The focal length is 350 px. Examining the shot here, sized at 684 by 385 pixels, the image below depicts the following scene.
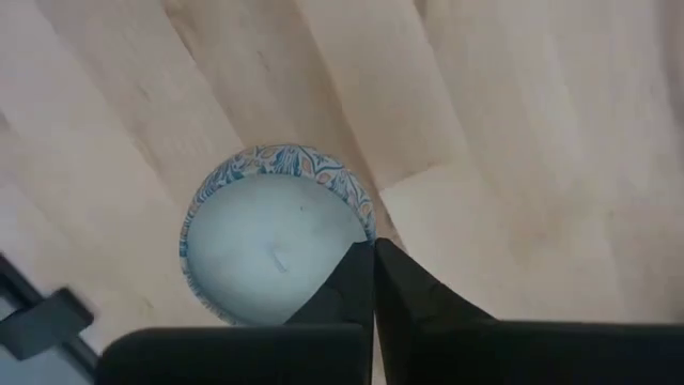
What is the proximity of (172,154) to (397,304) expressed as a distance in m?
0.133

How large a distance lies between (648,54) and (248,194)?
0.166 m

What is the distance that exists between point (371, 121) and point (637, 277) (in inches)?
6.22

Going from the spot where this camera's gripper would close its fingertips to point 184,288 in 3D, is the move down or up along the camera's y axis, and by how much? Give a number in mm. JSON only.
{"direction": "down", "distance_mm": 31}

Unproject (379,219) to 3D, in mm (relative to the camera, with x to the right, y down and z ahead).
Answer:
(19, 12, 168)

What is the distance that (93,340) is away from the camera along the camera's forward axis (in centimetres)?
20.0

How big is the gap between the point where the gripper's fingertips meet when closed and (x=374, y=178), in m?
0.058

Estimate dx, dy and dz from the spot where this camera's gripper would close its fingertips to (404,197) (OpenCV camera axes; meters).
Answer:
(0.019, -0.018, 0.054)

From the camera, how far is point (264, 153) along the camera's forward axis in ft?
0.362

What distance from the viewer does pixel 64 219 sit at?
0.566ft

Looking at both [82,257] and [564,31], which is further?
[82,257]

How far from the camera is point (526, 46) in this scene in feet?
0.453

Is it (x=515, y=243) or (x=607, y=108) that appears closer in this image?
(x=607, y=108)

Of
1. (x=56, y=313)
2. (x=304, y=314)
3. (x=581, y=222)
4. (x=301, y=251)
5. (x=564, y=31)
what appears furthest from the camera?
(x=56, y=313)

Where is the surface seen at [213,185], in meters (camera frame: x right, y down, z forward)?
(-0.040, -0.003, 0.109)

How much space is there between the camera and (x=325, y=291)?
0.070 meters

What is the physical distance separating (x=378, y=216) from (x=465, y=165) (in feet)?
0.152

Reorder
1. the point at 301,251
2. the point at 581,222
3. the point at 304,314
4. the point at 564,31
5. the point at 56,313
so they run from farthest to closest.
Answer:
1. the point at 56,313
2. the point at 581,222
3. the point at 564,31
4. the point at 301,251
5. the point at 304,314

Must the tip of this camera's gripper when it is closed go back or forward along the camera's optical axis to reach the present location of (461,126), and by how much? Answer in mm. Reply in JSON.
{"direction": "forward", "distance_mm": 42}

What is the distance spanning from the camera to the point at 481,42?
0.138 metres

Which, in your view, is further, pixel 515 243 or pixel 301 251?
pixel 515 243

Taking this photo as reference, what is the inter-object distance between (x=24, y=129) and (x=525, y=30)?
0.731ft

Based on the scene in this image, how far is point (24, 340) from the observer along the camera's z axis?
0.619ft

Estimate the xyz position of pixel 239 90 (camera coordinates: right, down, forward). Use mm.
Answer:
(-43, -45, 148)

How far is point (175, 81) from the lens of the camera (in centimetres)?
14.8

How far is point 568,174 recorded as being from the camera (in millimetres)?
158
